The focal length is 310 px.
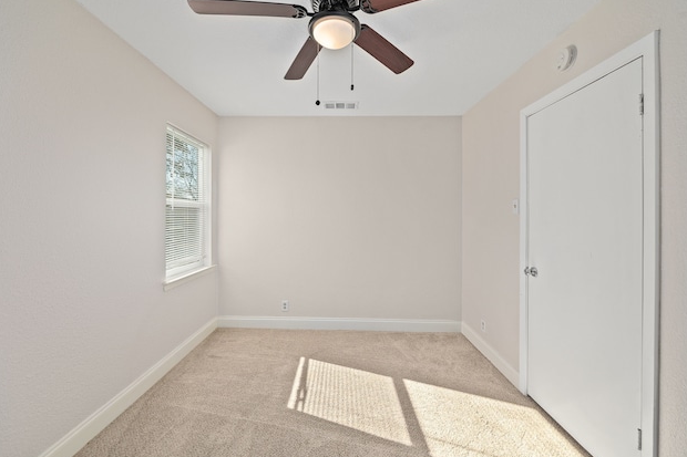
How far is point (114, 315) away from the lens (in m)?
1.97

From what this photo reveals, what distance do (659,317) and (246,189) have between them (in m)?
3.47

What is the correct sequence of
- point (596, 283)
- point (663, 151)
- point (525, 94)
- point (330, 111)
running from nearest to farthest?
point (663, 151) < point (596, 283) < point (525, 94) < point (330, 111)

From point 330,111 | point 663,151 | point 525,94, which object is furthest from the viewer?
point 330,111

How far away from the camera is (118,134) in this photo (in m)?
2.01

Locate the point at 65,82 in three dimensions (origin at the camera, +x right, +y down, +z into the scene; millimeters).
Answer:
(-1485, -781, 1627)

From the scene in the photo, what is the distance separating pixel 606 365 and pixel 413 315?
2.07 meters

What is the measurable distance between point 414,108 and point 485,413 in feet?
9.28

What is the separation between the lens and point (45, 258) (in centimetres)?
151

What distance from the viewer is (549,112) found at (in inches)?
80.6

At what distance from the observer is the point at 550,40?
6.72 ft

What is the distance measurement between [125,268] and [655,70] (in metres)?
3.08

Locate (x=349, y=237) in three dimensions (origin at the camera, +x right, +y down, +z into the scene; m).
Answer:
(0.07, 0.11, 3.60)

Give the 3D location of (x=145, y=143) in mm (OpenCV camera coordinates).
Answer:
(-1495, -642, 2302)

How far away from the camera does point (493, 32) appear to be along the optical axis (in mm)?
1980

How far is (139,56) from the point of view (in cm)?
219

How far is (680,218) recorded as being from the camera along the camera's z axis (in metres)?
1.26

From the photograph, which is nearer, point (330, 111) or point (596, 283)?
point (596, 283)

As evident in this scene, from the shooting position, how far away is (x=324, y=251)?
361 centimetres

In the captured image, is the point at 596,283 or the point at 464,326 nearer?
the point at 596,283

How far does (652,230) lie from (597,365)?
788 mm

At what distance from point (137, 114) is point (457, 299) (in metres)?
3.51
